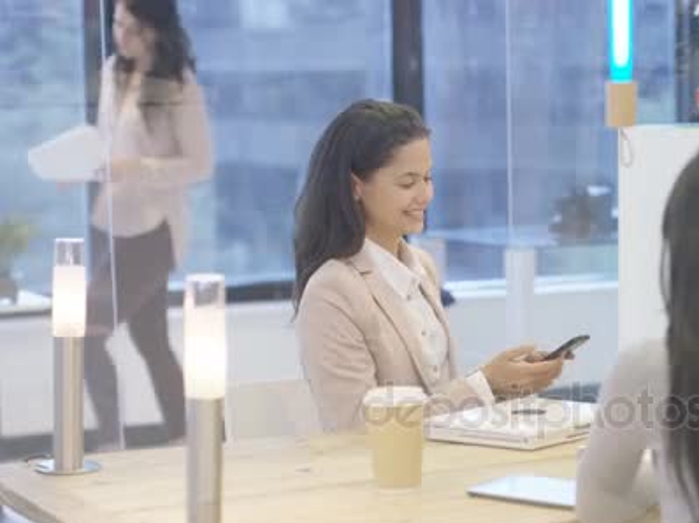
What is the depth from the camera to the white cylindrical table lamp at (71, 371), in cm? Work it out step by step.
Edge pixels: (66, 238), (66, 475)
Real span across the view ~ 38.5 cm
Span in pixels = 475 - 238 = 237 px
Focal length ~ 1710 px
Distance = focal length * real span / span in pixels = 1710 * 38.5 / 237 = 277.8 cm
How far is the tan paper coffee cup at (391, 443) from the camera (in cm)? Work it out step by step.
Edge pixels: (395, 385), (395, 488)
Real span across the view ~ 15.7 cm
Span in pixels = 488 - 385 = 103 px
Distance = focal length * real span / span in pixels = 1710 * 15.7 / 103 = 260.7 cm
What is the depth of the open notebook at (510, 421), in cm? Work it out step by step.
Edge pixels: (426, 423), (592, 423)
Real span across the view ~ 29.2 cm
Span in pixels = 592 - 426 = 166 px
Distance = focal length * real span / span in pixels = 1710 * 29.2 / 166 = 300.8 cm
